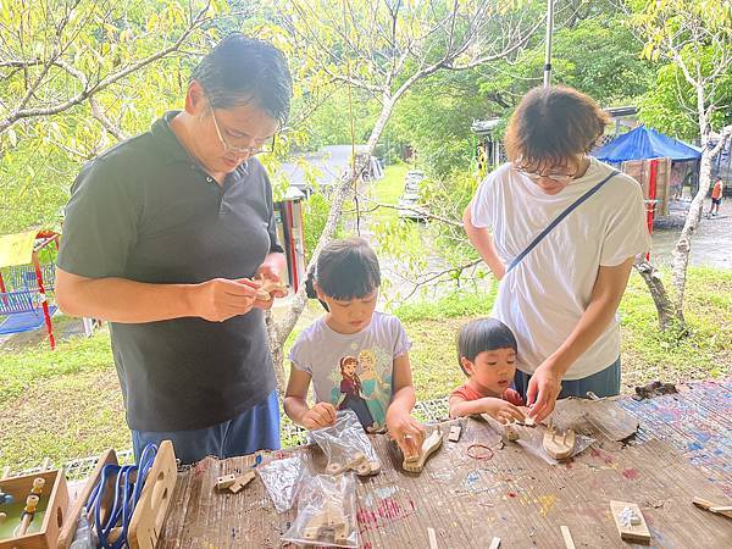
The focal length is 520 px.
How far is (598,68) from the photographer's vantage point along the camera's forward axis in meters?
4.65

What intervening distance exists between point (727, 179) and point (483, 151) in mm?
6929

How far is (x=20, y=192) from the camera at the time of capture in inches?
101

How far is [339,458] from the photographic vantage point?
1086mm

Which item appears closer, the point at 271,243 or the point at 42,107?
the point at 271,243

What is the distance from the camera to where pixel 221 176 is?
1173 mm

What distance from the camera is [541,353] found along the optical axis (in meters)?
1.40

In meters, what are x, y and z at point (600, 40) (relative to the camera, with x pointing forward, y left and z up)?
(4.55, -2.06, 2.05)

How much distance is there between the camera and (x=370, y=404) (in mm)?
1366

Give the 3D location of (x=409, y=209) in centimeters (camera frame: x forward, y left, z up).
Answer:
(265, -22, 33)

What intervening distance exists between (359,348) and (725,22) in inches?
124

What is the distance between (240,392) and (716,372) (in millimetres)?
2913

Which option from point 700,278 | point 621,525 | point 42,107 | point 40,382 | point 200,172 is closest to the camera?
point 621,525

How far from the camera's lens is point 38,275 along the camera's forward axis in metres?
3.51

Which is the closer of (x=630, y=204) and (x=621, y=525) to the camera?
(x=621, y=525)

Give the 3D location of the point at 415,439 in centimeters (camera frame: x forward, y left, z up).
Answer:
(109, -10, -35)

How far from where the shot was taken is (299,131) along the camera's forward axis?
240cm

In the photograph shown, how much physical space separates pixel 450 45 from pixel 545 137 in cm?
136

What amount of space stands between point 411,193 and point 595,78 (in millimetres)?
3110

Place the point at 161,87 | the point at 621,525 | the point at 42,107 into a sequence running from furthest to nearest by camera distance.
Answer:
the point at 161,87 → the point at 42,107 → the point at 621,525

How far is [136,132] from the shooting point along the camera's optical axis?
221 cm

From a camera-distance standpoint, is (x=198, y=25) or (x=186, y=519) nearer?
(x=186, y=519)

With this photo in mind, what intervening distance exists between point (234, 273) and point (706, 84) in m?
3.70
